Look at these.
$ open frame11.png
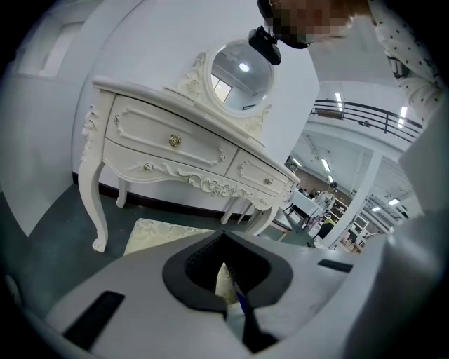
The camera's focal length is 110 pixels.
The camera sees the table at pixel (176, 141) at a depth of 24.2 cm.
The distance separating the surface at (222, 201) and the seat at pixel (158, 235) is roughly 80.2 cm.
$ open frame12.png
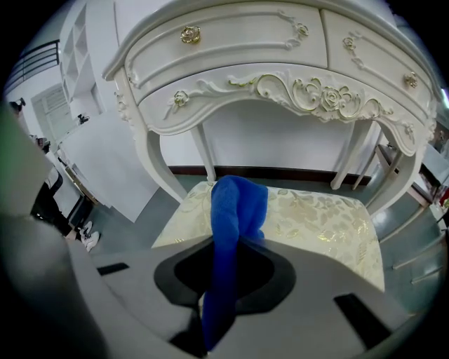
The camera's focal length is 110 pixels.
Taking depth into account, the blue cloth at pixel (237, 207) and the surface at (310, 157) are 72.0 cm apart.
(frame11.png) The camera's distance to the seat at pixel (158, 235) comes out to 24.2 cm.
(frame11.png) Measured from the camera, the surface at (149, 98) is 17.3 cm away.
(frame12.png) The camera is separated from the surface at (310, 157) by 56.4 cm.
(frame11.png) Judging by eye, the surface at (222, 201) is 102.5 cm from the camera.
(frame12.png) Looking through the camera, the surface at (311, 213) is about 11.3 cm away.
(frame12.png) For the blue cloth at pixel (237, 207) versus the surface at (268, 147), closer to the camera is the blue cloth at pixel (237, 207).
